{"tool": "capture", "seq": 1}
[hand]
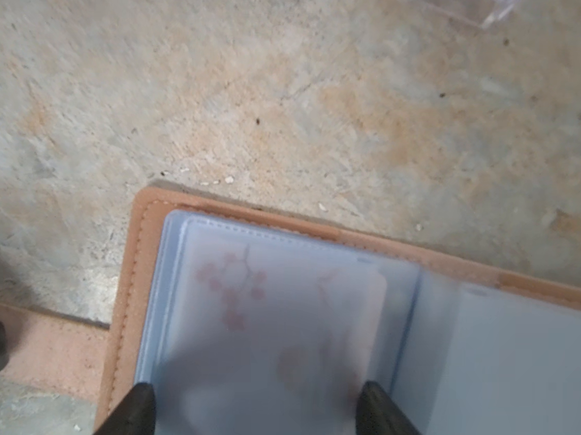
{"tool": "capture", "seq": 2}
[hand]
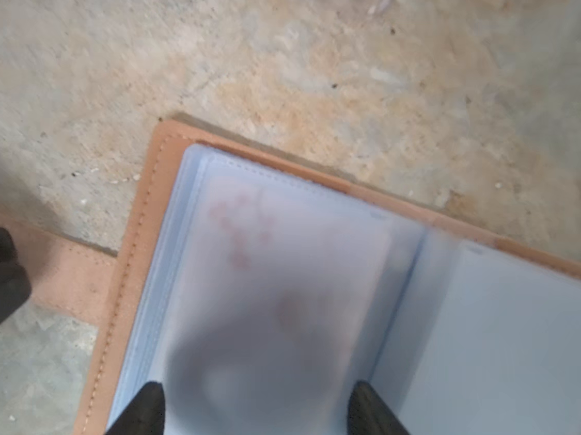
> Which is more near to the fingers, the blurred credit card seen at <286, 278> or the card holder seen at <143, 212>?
blurred credit card
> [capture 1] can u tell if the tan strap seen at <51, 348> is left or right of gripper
left
